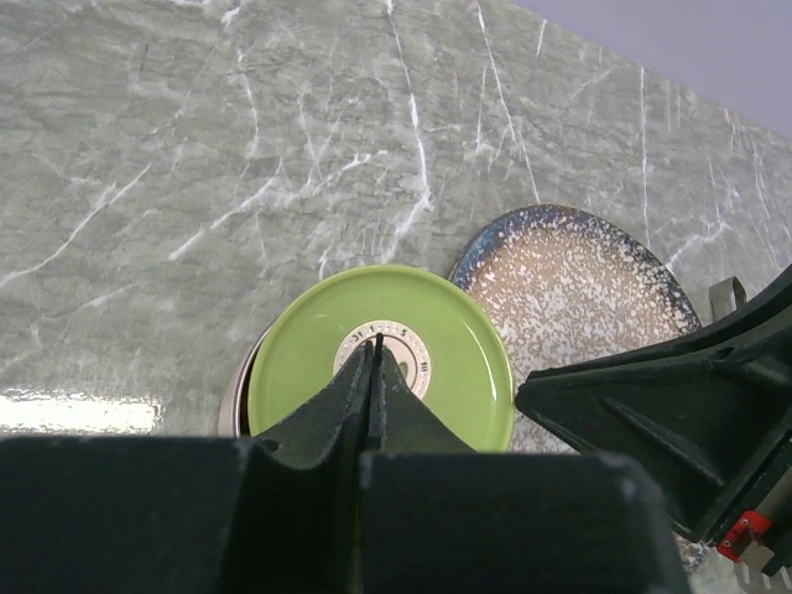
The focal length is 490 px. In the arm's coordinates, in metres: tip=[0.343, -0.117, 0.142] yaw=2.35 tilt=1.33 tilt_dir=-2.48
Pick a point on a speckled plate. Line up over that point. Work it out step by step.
Speckled plate: at (571, 291)
Spot straight below the gripper: (273, 421)
Gap right in the picture ≈ 0.213 m
Gap up in the picture ≈ 0.116 m
Picture right, in the arm's axes = (cos(yaw), sin(yaw)) = (cos(2.35), sin(2.35)) = (-0.703, 0.711)
Picture up, in the arm's axes = (-sin(yaw), cos(yaw)) = (-0.711, -0.703)
Move = gap right × picture right + gap up × picture up = 0.213 × (-0.703, 0.711) + 0.116 × (-0.711, -0.703) = (-0.232, 0.070) m
Goal = tip + move = (0.343, -0.117) + (-0.232, 0.070) = (0.111, -0.047) m
Length of the move = √((-0.232)² + 0.070²) = 0.242 m
Lined up to begin with (within 0.02 m)? 0.242 ≥ 0.02, so no
